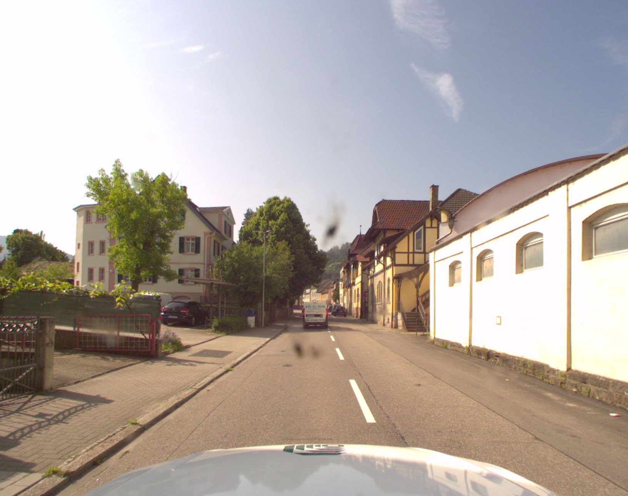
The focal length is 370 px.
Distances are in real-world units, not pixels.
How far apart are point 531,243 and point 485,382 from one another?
11.7 feet

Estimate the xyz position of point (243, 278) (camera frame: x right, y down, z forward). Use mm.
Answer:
(-4638, 2051, 24255)

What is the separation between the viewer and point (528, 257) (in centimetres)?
916

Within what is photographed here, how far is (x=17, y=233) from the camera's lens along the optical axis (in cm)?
6601

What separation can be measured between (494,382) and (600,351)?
1920 mm

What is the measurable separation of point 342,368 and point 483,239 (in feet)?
18.9

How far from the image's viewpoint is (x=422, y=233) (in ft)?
90.6

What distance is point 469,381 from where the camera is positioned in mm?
7512

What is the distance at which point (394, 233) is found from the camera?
31909 millimetres

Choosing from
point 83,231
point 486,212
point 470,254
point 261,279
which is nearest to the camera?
point 470,254

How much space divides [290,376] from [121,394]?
11.2 feet

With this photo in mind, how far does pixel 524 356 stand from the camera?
849 cm

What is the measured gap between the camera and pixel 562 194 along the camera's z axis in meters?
7.61

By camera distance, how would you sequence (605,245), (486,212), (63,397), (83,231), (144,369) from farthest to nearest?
1. (83,231)
2. (486,212)
3. (144,369)
4. (605,245)
5. (63,397)

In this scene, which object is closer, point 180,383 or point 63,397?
point 63,397

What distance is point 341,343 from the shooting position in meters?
15.3

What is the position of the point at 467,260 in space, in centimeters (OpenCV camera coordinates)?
(502, 44, 1231)

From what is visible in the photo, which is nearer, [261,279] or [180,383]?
[180,383]

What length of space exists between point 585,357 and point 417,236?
2574 cm

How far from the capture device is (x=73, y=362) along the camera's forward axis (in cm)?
820

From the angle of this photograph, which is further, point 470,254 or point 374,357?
point 470,254

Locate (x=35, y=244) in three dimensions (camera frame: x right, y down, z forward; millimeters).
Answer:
(-49397, -359, 66143)

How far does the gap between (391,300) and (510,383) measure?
20.9 metres
